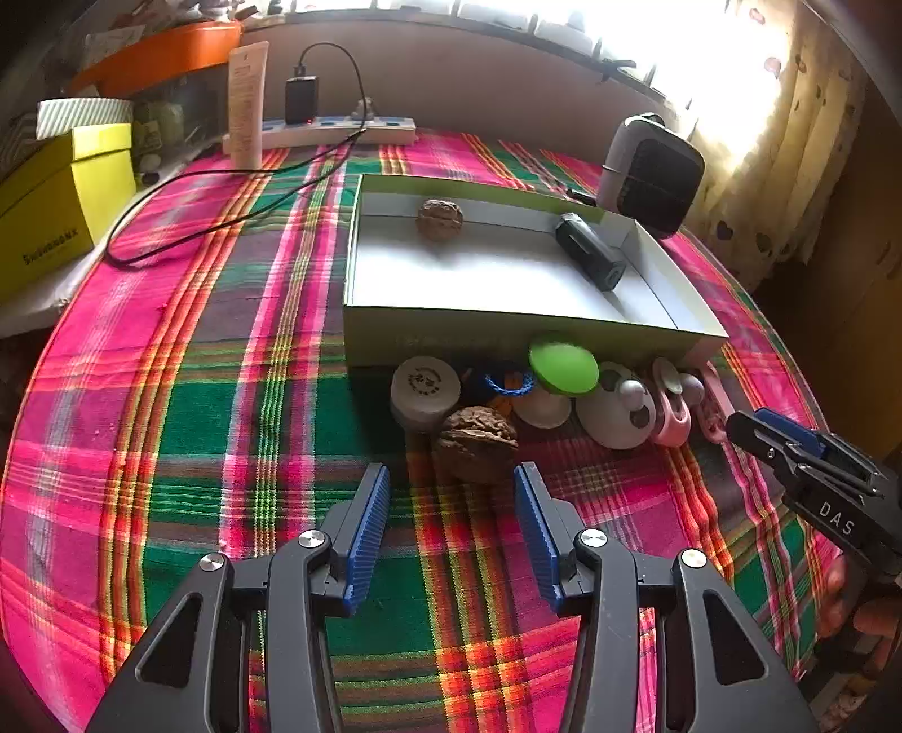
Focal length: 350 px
When pixel columns are numbered from the left, which object has the smaller column index, the dark cylinder at (589, 257) or the walnut?
the walnut
If this photo were mirrored horizontally, which would appear on the right, the walnut or the dark cylinder at (589, 257)?
the walnut
